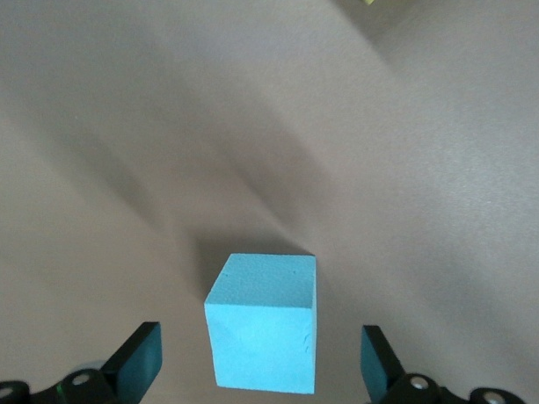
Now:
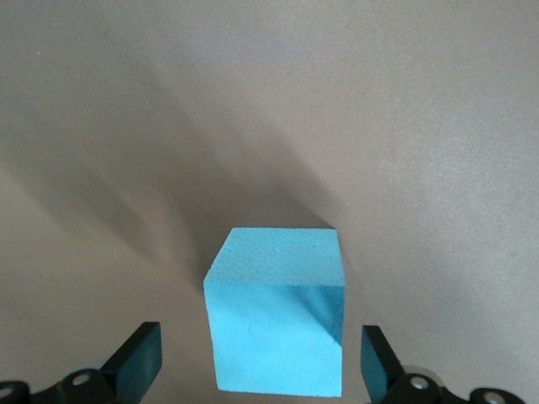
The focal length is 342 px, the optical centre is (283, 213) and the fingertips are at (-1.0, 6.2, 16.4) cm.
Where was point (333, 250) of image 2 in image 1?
[309, 276]
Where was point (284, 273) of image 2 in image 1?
[267, 296]
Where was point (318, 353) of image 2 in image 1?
[294, 360]
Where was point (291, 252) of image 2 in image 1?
[275, 277]
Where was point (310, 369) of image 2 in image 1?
[288, 372]
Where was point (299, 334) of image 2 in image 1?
[278, 344]
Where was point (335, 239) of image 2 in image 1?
[313, 265]
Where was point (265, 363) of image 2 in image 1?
[253, 366]
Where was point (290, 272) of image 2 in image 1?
[272, 296]
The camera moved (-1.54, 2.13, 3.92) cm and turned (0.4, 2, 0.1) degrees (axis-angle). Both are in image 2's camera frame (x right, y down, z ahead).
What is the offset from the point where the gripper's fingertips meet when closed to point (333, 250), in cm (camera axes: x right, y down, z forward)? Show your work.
Same point in image 1: (309, 276)
Lens distortion: small
Corrected for the turn = (309, 276) rotated by (-0.4, -2, -0.1) degrees = (297, 278)
Disparity in x = 297 − 333 = -36 px
Pixels from centre = 297 − 283 = 14 px
Depth = (focal length × move right − pixels from centre × move ahead) / disparity = (342 × (-1.54) − 14 × 3.92) / (-36) = (-526.68 − 54.88) / (-36) = -581.56 / (-36) = 16.2 cm
Right of the camera = (x − centre x) × depth / focal length = (333 − 283) × 16.2 / 342 = 2.4 cm
Down from the camera = (y − centre y) × depth / focal length = (250 − 213) × 16.2 / 342 = 1.8 cm
From the fingertips = (right, down, depth) − fingertips = (2.4, 1.8, 16.2) − (-1.0, 6.2, 16.4) = (3.4, -4.4, -0.2) cm
Is that point where the fingertips would close? no
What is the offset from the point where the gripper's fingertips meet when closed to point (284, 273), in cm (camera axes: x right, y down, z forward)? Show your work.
Same point in image 1: (267, 296)
Lens distortion: small
Corrected for the turn = (267, 296) rotated by (-0.4, -2, -0.1) degrees = (255, 299)
Disparity in x = 255 − 284 = -29 px
Pixels from centre = 255 − 283 = -28 px
Depth = (focal length × move right − pixels from centre × move ahead) / disparity = (342 × (-1.54) − (-28) × 3.92) / (-29) = (-526.68 − (-109.76)) / (-29) = -416.92 / (-29) = 14.4 cm
Right of the camera = (x − centre x) × depth / focal length = (284 − 283) × 14.4 / 342 = 0.0 cm
Down from the camera = (y − centre y) × depth / focal length = (273 − 213) × 14.4 / 342 = 2.5 cm
From the fingertips = (right, down, depth) − fingertips = (0.0, 2.5, 14.4) − (-1.0, 6.2, 16.4) = (1.0, -3.7, -2.0) cm
Is that point where the fingertips would close? no
